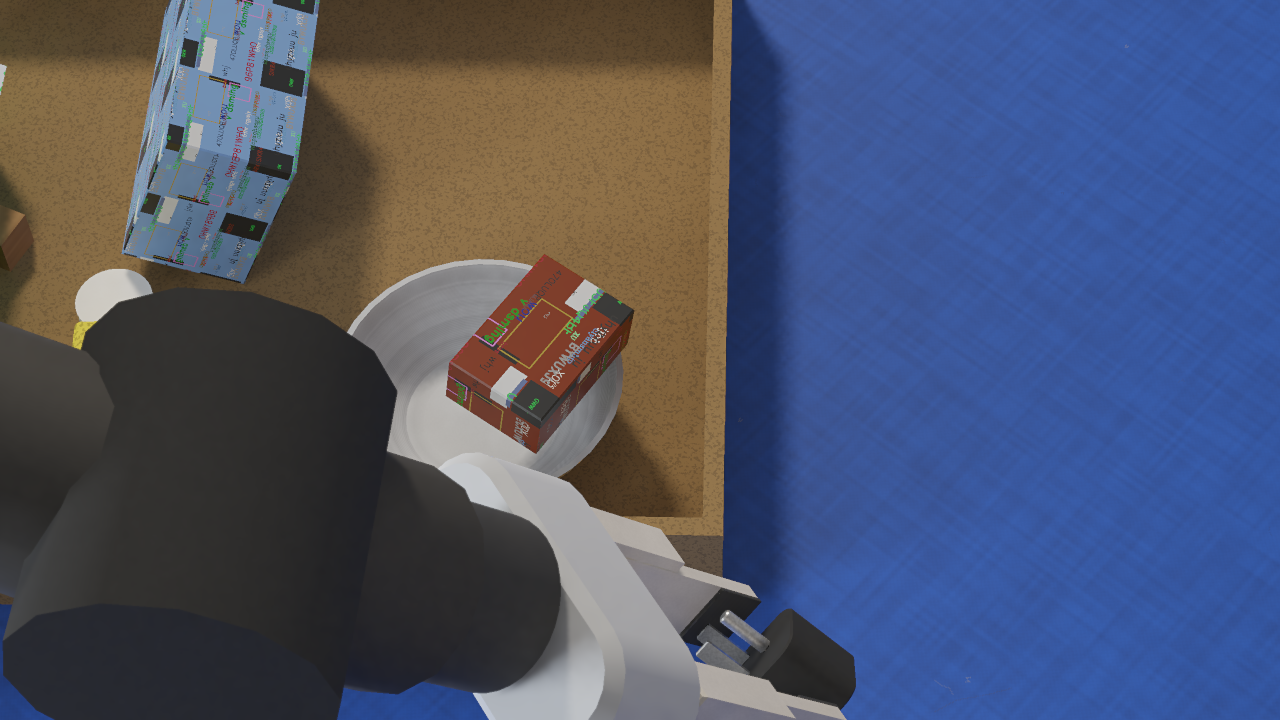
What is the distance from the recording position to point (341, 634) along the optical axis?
0.630 meters

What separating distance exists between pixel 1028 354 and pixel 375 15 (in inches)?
16.01

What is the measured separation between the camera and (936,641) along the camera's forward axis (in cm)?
120.5

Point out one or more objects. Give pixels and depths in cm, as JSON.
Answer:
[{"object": "charger", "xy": [784, 657], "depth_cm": 82.5}]

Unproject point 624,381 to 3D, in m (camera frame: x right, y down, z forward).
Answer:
(-0.008, 0.011, 1.286)

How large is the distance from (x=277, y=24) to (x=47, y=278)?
179 mm

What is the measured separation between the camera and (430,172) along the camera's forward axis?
136.3 cm

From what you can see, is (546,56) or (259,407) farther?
(546,56)

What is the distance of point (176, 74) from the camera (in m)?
1.258

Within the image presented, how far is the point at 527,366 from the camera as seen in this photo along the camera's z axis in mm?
1202

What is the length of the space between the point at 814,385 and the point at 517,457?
0.152 metres

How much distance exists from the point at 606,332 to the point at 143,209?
24.2 centimetres

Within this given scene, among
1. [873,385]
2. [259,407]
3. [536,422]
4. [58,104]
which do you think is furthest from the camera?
[58,104]

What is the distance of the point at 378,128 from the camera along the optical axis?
1.380 metres

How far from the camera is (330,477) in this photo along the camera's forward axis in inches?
25.07

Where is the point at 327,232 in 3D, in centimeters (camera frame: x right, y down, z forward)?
(-16.1, -6.6, 134.2)

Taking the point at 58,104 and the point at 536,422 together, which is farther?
the point at 58,104

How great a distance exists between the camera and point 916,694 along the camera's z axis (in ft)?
3.903
